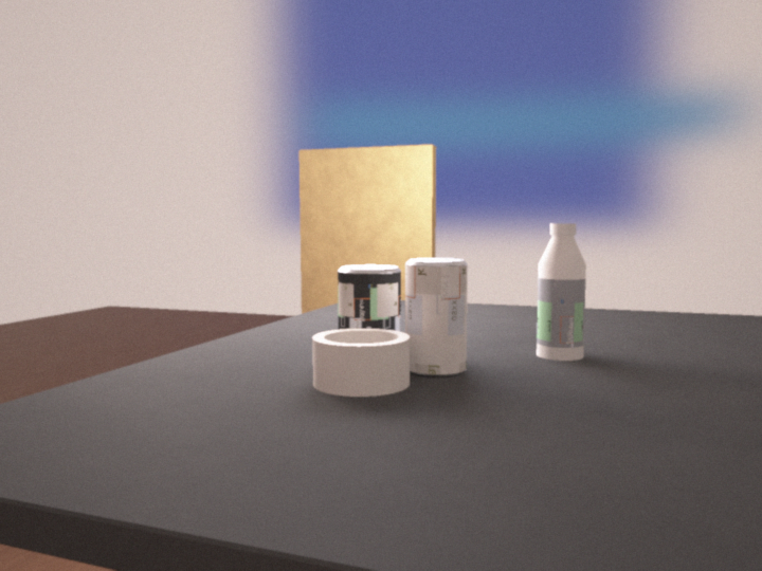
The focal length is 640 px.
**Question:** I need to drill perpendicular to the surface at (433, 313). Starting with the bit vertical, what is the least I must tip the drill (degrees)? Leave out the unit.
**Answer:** 90

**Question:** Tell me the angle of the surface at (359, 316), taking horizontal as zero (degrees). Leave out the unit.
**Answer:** 90

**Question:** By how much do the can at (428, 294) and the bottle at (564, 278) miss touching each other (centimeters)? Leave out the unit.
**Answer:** 12

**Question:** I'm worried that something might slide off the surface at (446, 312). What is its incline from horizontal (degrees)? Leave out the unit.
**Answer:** 90

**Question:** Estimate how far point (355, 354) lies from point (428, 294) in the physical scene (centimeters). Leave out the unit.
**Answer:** 11

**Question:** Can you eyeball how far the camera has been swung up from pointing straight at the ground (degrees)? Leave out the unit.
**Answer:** 84

